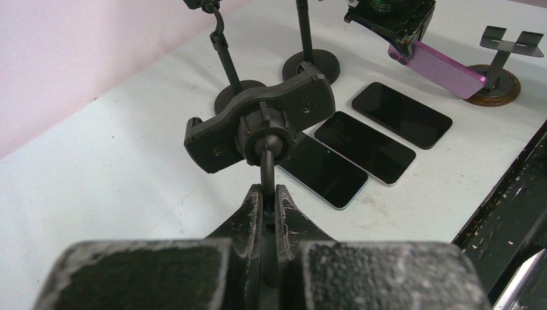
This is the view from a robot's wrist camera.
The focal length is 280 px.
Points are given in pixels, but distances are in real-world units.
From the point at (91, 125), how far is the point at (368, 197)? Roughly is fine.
~567 millimeters
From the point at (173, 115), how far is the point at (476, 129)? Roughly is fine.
~524 millimeters
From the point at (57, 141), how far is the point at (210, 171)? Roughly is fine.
~606 millimeters
